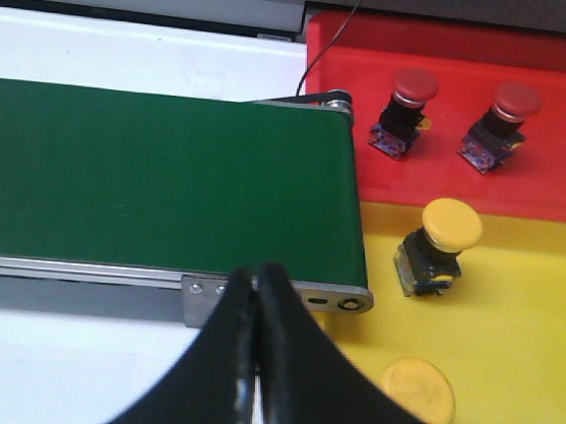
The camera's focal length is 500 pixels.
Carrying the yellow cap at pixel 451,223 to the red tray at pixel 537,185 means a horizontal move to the right in the frame.
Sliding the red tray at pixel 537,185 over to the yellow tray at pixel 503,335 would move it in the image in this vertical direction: down.
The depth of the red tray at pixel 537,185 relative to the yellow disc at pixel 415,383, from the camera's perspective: farther.
